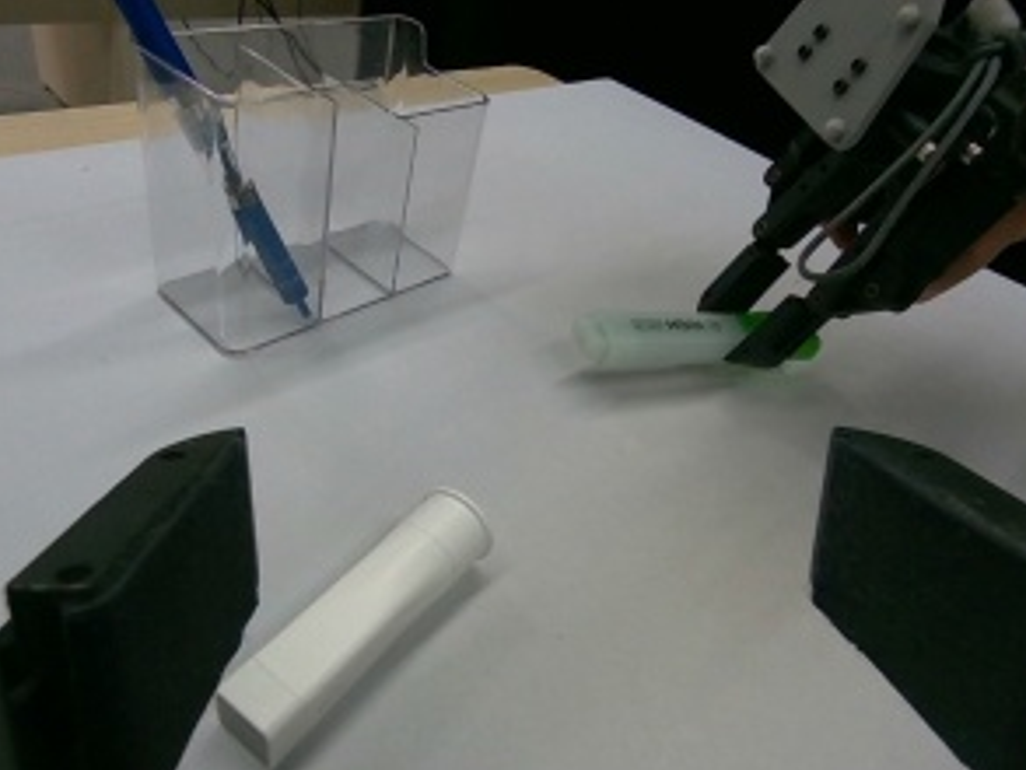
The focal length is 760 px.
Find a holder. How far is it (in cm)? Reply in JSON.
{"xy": [348, 124], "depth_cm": 26.7}
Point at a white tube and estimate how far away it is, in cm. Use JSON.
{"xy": [281, 687], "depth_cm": 18.3}
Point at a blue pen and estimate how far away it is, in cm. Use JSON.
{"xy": [267, 243], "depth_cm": 27.6}
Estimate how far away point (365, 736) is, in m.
0.197
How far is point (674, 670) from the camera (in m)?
0.230
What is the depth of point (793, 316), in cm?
30.6
